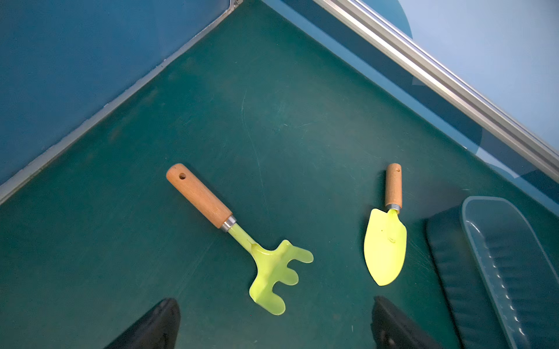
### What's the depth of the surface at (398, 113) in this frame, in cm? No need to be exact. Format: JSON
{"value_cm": 42}

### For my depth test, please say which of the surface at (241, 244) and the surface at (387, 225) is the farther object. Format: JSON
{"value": "surface at (387, 225)"}

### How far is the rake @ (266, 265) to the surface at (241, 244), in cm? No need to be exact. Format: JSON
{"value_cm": 4}

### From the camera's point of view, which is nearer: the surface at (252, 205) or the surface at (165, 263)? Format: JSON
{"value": "surface at (165, 263)"}

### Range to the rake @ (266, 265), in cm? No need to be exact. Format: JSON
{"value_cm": 22}

